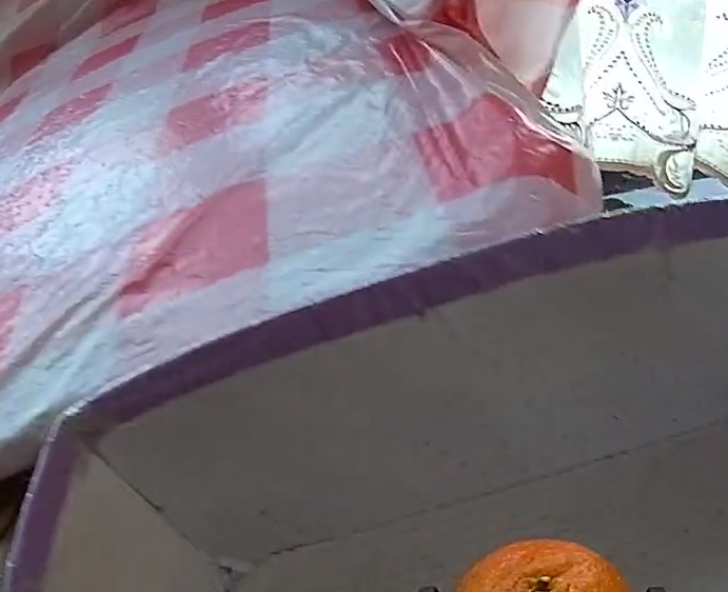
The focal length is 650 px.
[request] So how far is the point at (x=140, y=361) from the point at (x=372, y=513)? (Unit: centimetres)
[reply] 11.0
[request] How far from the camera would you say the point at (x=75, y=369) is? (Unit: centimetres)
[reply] 20.2
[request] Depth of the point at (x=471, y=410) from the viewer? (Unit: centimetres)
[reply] 21.5
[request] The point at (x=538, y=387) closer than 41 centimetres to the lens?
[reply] yes
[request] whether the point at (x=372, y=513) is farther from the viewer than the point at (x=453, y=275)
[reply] yes
